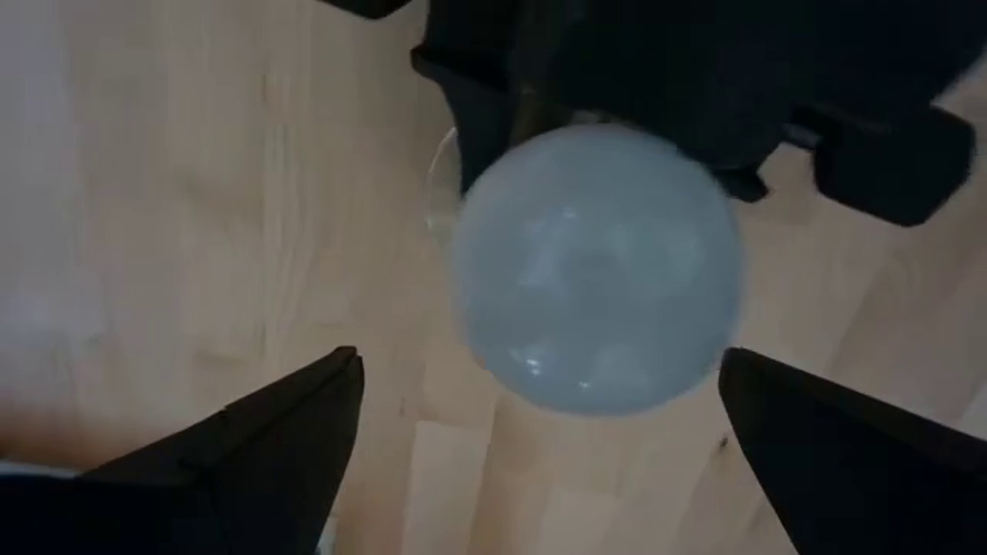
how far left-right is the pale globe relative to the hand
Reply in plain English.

0.8 cm right or so.

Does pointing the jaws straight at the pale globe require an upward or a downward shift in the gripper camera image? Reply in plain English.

Should be up.

